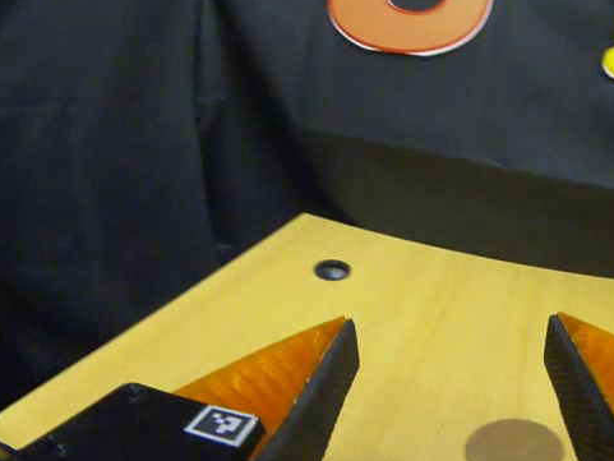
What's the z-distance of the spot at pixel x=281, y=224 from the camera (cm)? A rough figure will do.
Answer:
85cm
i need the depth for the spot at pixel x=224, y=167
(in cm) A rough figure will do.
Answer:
85cm
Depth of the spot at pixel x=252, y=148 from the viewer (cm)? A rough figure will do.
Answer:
80cm
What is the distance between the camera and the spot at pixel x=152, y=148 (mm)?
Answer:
766mm
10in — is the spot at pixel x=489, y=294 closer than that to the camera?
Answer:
no
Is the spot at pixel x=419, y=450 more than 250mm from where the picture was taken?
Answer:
yes
